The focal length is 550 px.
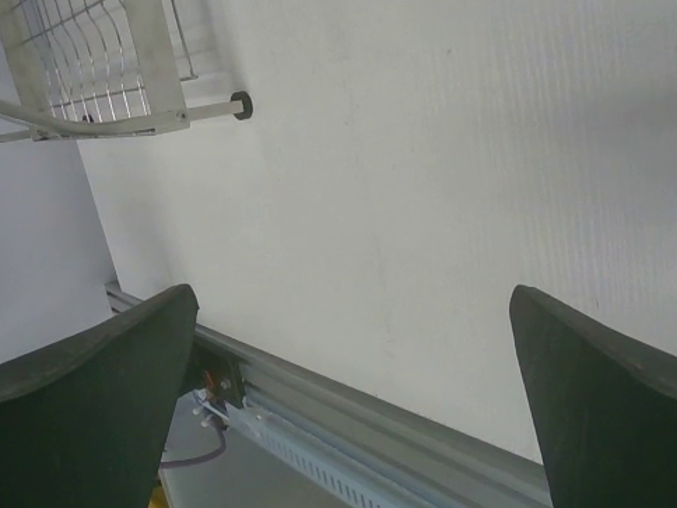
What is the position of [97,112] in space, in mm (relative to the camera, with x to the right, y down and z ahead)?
(-302, -177, 682)

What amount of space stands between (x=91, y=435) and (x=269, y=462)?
608mm

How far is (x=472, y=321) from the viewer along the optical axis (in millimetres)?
351

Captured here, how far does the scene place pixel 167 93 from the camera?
420 millimetres

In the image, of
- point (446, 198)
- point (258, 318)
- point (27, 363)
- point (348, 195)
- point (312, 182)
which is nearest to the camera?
point (27, 363)

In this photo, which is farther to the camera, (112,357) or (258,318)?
(258,318)

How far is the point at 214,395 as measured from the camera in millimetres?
689

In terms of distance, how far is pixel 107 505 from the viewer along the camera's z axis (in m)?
0.10

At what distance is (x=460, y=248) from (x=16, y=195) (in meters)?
0.74

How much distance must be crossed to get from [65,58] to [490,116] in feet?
2.01

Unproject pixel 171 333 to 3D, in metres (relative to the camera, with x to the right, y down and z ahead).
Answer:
(-0.040, 0.019, 0.133)

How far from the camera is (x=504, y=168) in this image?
29.6 centimetres

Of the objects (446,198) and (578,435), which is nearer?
(578,435)

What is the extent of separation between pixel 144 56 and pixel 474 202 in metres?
0.27

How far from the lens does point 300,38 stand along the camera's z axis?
380 millimetres

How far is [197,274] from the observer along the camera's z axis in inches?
25.33

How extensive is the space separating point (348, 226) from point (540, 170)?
6.44 inches

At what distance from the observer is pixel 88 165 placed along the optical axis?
817 millimetres

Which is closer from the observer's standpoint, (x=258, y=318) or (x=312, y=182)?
(x=312, y=182)

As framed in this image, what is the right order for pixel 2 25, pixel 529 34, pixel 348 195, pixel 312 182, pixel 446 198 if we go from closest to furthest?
1. pixel 529 34
2. pixel 446 198
3. pixel 348 195
4. pixel 312 182
5. pixel 2 25

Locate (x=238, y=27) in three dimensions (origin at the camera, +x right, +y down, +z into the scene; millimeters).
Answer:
(-79, -180, 428)

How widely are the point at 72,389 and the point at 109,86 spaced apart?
24.66 inches

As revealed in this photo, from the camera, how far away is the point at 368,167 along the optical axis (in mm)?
373
